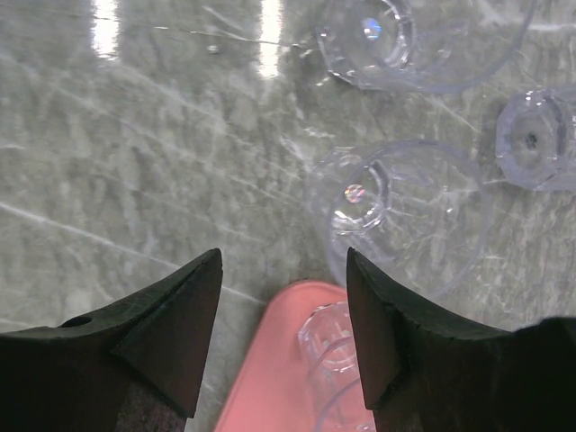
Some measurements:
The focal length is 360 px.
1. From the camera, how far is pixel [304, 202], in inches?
9.7 inches
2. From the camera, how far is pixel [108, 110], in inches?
8.3 inches
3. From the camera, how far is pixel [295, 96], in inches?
9.0 inches
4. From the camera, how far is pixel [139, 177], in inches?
8.8 inches
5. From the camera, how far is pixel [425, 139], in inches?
9.9 inches
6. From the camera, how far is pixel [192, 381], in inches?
4.2 inches
